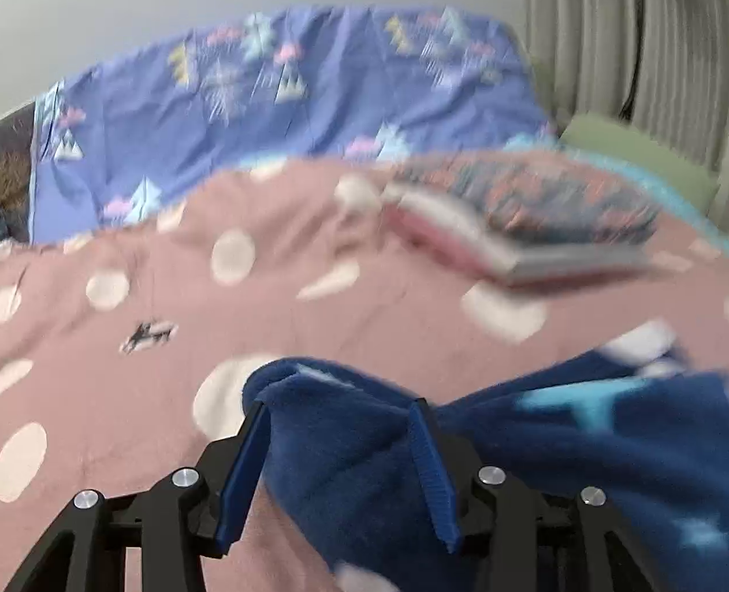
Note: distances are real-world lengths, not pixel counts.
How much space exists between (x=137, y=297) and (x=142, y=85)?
63.6 centimetres

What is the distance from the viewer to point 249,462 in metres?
0.09

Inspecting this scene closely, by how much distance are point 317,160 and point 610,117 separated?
1.13 m

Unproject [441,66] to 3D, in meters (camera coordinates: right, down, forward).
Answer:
(0.233, -0.670, 0.866)

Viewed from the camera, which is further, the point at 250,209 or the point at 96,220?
the point at 96,220

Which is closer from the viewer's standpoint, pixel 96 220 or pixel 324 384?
pixel 324 384

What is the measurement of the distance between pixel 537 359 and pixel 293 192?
16.17 inches

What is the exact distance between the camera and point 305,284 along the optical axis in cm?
42.6

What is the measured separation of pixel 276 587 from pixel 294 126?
87.5 centimetres

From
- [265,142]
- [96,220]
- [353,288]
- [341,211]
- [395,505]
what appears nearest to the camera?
[395,505]

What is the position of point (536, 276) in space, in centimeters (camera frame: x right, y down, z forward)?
(14.7, -1.8, 27.8)

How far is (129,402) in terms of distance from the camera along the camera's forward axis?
212 millimetres

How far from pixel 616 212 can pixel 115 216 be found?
2.952ft

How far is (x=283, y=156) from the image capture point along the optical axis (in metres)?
0.79

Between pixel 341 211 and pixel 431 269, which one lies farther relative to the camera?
pixel 341 211

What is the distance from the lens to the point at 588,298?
27.9cm

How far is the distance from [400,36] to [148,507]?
1119 mm

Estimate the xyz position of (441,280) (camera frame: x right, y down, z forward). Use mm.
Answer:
(70, -15, 319)

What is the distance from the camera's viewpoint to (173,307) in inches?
15.86

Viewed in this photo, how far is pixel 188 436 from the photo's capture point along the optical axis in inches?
7.41

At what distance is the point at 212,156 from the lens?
29.25 inches

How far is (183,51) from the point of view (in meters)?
0.67

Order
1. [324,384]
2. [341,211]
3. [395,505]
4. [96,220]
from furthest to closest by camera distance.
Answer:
[96,220]
[341,211]
[324,384]
[395,505]
